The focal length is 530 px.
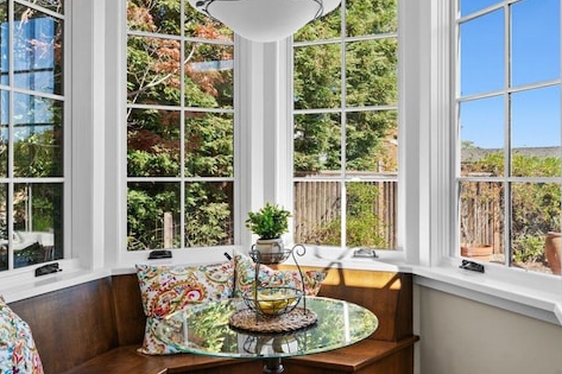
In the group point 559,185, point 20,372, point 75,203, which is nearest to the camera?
point 20,372

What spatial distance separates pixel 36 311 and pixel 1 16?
1.35 m

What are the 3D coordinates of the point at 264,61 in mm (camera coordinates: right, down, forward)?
(-100, -760, 3209)

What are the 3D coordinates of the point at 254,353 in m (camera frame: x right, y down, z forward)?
(-0.08, 0.52, 1.68)

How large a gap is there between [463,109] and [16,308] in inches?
91.3

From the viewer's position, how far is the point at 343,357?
261cm

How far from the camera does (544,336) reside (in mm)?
2149

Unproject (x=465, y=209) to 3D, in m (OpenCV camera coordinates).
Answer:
(0.95, 0.12, 2.77)

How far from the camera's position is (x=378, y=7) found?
306 cm

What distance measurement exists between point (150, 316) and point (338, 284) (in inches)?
39.9

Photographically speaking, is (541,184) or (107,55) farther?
(107,55)

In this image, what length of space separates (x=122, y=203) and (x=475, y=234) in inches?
73.9

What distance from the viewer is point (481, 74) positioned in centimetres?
266

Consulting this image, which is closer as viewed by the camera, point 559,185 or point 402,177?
point 559,185

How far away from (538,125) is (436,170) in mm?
617

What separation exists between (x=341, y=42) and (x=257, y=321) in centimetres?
183

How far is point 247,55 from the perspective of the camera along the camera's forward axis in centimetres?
321

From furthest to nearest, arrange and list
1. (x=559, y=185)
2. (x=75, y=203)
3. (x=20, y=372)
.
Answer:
(x=75, y=203) > (x=559, y=185) > (x=20, y=372)

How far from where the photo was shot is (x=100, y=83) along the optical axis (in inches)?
112

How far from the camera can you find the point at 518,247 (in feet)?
8.00

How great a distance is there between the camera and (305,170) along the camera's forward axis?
3.22 metres

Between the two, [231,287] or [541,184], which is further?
[231,287]

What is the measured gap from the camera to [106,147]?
289 centimetres
